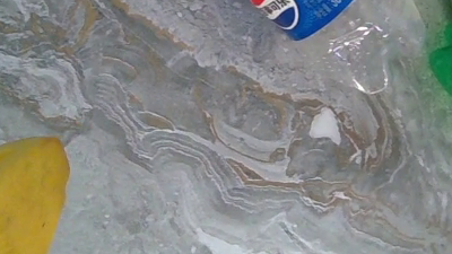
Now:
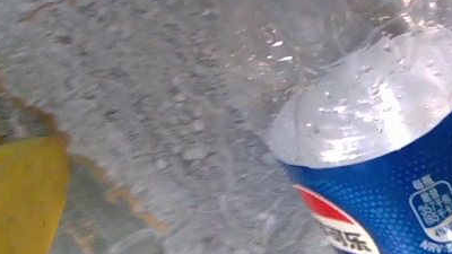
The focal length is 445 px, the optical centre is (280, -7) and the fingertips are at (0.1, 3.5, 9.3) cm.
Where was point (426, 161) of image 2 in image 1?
out of view
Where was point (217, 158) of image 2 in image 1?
[209, 8]
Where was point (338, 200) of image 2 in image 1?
out of view
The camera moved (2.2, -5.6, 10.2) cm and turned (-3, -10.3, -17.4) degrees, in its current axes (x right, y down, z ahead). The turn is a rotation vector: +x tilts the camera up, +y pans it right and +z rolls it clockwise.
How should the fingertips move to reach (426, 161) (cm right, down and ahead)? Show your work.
Same point in image 1: out of view, so can't triangulate
Depth by eye ≈ 8.5 cm
Right of the camera = (x − centre x) × depth ÷ focal length = (426 − 280) × 8.5 ÷ 445 = 2.8 cm
Down from the camera = (y − centre y) × depth ÷ focal length = (161 − (-7)) × 8.5 ÷ 445 = 3.2 cm
From the fingertips = (right, down, depth) − fingertips = (2.8, 3.2, 8.5) − (0.1, 3.5, 9.3) = (2.7, -0.3, -0.8) cm
Between the fingers? maybe
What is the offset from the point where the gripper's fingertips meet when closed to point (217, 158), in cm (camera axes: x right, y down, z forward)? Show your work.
Same point in image 1: (209, 8)
Lens distortion: small
Corrected for the turn = (209, 8) rotated by (3, 10.3, 17.4) degrees = (291, -25)
Disparity in y = -25 − 158 = -183 px
Pixels from centre = -25 − (-7) = -18 px
Depth = (focal length × move down − pixels from centre × move ahead) ÷ disparity = (445 × (-5.6) − (-18) × 10.2) ÷ (-183) = (-2492 − (-183.6)) ÷ (-183) = -2308.4 ÷ (-183) = 12.6 cm
Right of the camera = (x − centre x) × depth ÷ focal length = (217 − 280) × 12.6 ÷ 445 = -1.8 cm
Down from the camera = (y − centre y) × depth ÷ focal length = (158 − (-7)) × 12.6 ÷ 445 = 4.7 cm
From the fingertips = (right, down, depth) − fingertips = (-1.8, 4.7, 12.6) − (0.1, 3.5, 9.3) = (-1.9, 1.2, 3.3) cm
Between the fingers? no
